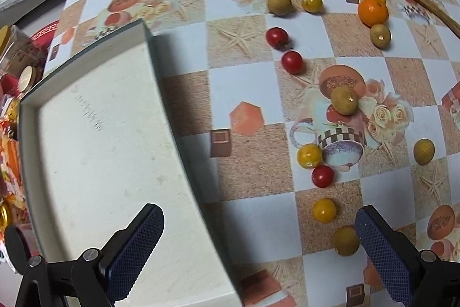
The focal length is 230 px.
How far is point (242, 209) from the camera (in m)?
0.200
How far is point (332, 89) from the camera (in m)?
0.220
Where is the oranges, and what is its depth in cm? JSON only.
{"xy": [373, 11], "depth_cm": 21.0}
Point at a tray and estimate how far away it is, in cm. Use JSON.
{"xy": [69, 116], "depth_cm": 20.4}
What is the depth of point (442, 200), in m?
0.202
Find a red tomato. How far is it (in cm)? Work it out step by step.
Pixel: (292, 62)
Edge pixels: (284, 53), (302, 71)
Span in the image = √((302 - 284)² + (71 - 53)²) = 25 px
Real span ≈ 2.4 cm
Distance = focal length × real span / span in the image = 230 × 2.4 / 25 = 22.1 cm
